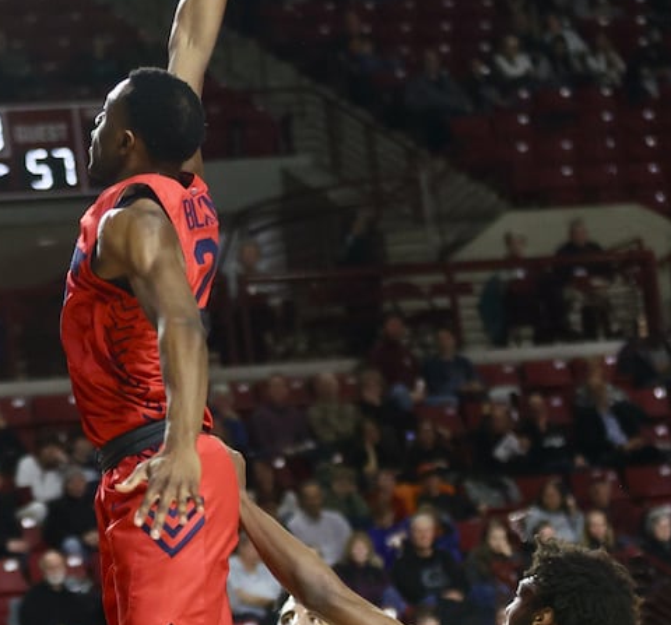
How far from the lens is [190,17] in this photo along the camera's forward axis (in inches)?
212

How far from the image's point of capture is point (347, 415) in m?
16.8

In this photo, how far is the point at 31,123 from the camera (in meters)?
18.7

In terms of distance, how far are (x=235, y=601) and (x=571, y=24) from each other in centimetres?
1084

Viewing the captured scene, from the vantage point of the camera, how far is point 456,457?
16694mm

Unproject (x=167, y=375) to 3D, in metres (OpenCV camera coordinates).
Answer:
(-0.33, 0.12, 4.53)

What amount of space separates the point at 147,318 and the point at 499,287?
14735 mm

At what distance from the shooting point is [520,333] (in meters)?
19.2

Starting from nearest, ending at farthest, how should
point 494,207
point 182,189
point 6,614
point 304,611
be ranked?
point 182,189 < point 304,611 < point 6,614 < point 494,207

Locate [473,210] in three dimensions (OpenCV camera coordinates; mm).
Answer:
(1276, -943, 21437)

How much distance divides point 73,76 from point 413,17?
4399 mm

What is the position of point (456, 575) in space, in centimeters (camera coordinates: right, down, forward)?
(75, 163, 1420)

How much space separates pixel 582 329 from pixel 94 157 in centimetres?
1467

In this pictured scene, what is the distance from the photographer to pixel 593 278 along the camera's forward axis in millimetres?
20138

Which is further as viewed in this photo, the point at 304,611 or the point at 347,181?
the point at 347,181

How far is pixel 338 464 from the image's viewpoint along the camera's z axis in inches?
622

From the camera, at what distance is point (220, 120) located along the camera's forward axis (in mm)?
21307

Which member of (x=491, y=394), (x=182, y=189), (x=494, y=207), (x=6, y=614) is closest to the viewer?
(x=182, y=189)

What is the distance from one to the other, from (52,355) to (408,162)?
14.4 ft

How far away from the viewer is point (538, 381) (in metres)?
18.4

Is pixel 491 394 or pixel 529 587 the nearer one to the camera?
pixel 529 587

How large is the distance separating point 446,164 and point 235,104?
2.05 meters
